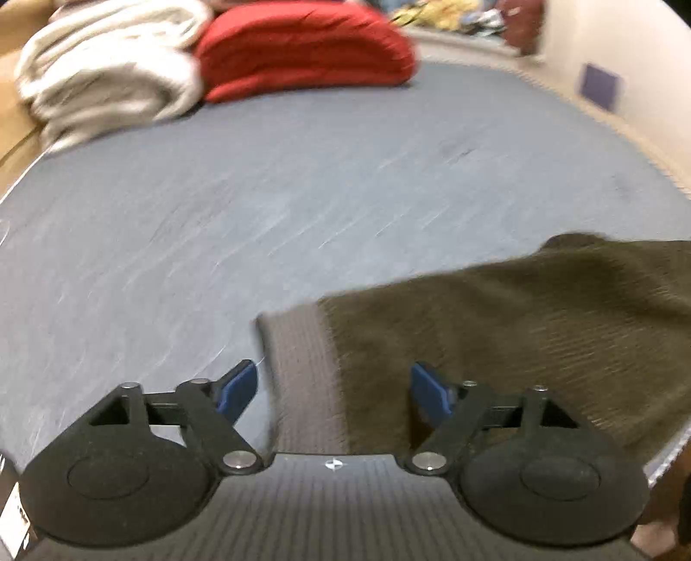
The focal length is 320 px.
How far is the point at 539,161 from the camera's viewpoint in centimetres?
47.1

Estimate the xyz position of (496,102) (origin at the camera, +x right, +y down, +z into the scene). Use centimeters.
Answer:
(47.4, -54.4, 73.0)

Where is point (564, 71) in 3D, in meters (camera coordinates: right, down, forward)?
(1.234, -1.170, 1.076)

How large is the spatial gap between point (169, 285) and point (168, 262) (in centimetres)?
3.7

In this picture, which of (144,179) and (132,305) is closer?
(132,305)

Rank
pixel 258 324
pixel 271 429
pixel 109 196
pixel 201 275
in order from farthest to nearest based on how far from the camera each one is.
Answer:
pixel 109 196 → pixel 201 275 → pixel 258 324 → pixel 271 429

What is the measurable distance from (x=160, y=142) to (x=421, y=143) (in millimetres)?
526

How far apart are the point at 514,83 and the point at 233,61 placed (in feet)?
3.63

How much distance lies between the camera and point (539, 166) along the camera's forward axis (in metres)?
0.46

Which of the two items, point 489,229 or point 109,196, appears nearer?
point 489,229

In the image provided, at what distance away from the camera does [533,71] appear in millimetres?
1118

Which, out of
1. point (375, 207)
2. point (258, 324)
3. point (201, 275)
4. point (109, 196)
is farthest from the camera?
point (109, 196)

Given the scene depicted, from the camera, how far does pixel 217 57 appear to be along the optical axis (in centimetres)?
61.4

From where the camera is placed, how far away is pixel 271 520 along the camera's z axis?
4.6cm

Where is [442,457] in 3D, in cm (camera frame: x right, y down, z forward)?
(2.4, 3.7, 6.1)

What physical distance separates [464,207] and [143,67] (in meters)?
0.79

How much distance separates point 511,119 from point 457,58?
0.86 m

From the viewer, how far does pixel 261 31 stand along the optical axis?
57.5cm

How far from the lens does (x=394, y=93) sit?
713mm

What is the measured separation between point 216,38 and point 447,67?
93.6 cm

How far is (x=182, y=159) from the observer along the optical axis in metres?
0.48

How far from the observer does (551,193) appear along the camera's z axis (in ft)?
1.30

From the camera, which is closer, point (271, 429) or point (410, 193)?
point (271, 429)
